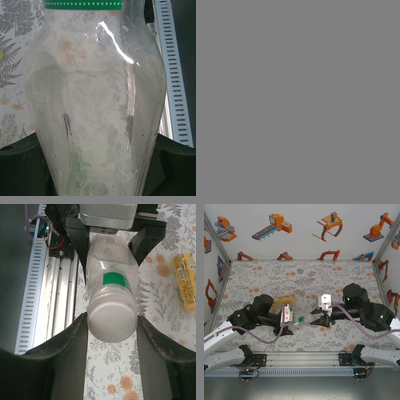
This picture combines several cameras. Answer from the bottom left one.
Give the distance from the end effector fingertips to the whitish bottle cap at column 111, row 320. Answer in a sentence. Distance is 0.010m.
What is the current distance between the fingertips and the green label at column 116, row 282? Tell me briefly. 0.034m, roughly.
